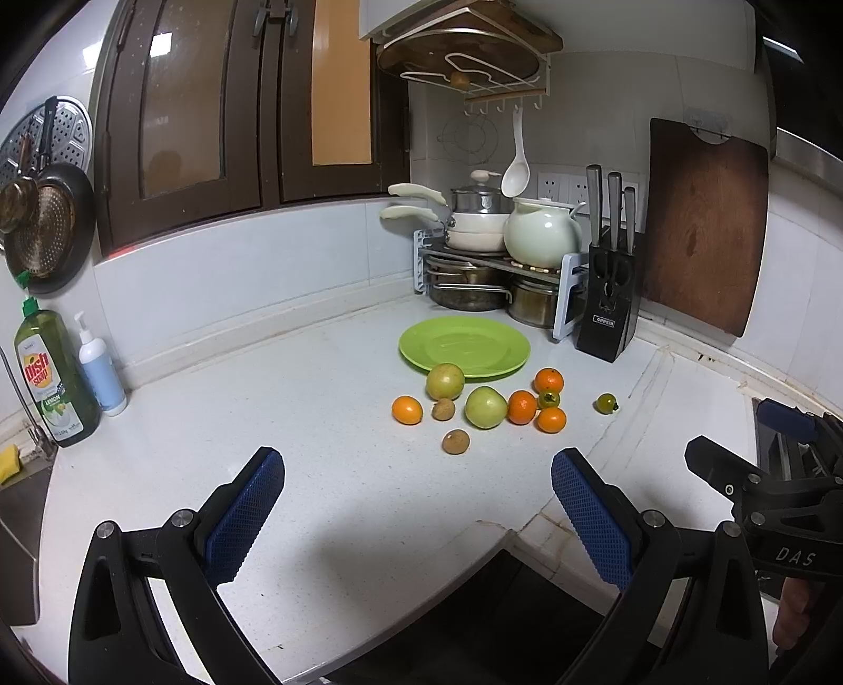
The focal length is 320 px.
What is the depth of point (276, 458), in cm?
10.3
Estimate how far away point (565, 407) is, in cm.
41.3
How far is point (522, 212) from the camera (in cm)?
53.8
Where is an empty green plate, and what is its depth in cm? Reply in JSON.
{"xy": [464, 348], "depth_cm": 56.4}
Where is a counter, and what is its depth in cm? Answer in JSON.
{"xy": [294, 401], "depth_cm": 43.5}
